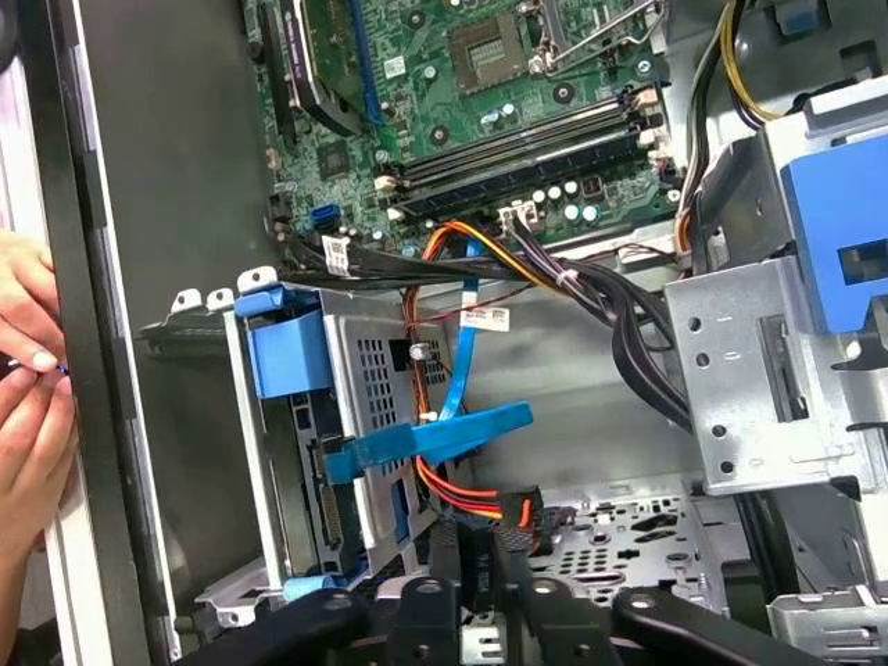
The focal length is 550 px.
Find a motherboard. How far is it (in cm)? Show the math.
Position in the image: (414, 114)
Opposite edges: (265, 128), (665, 128)
Size in the image = 665 - 265 = 400 px
Real size ≈ 25.3 cm
Depth = focal length × real size / size in the image = 550 × 25.3 / 400 = 34.8 cm
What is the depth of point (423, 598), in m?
0.10
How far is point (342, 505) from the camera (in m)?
0.21
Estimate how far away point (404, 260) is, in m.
0.27
